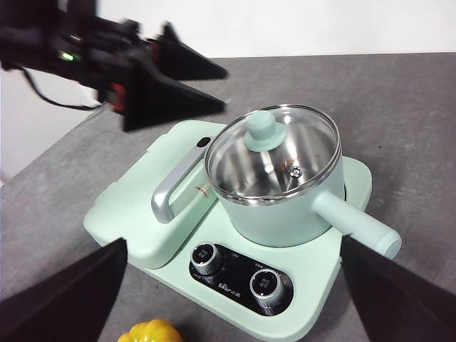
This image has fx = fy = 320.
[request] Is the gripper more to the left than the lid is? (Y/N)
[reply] Y
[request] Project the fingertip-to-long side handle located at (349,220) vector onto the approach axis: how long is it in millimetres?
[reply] 158 mm
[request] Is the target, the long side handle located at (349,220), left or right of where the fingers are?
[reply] right
